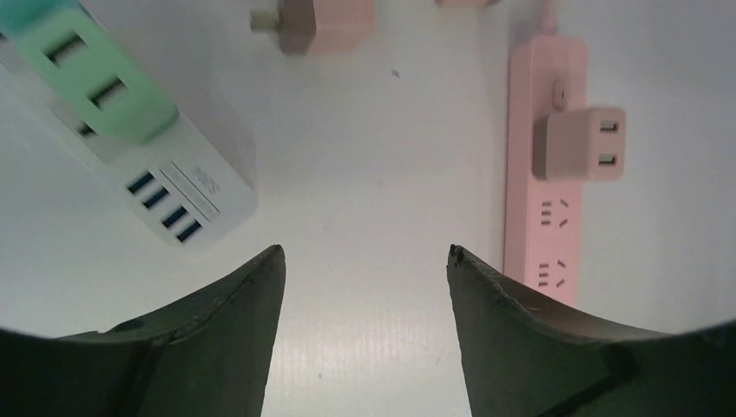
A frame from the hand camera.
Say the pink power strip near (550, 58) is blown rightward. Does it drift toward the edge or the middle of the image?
the edge
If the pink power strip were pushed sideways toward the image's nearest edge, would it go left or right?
right
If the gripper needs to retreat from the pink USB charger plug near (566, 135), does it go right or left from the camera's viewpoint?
left
